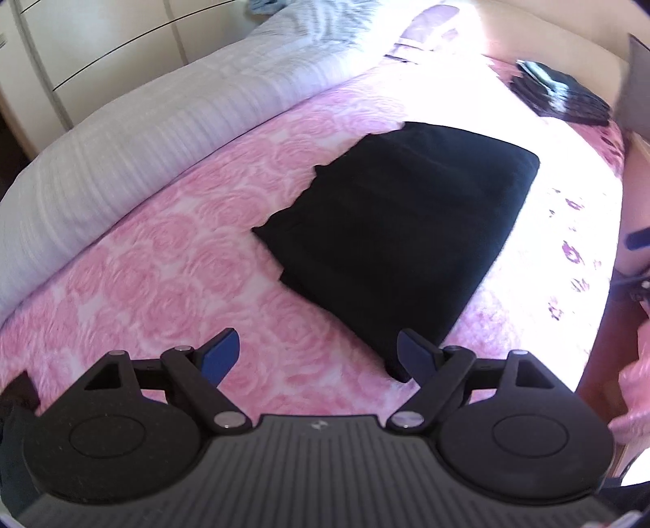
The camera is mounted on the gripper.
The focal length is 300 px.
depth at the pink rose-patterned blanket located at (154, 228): 0.536 m
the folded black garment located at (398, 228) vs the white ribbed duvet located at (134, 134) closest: The folded black garment
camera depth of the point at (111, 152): 0.532 m
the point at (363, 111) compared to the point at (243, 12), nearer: The point at (363, 111)
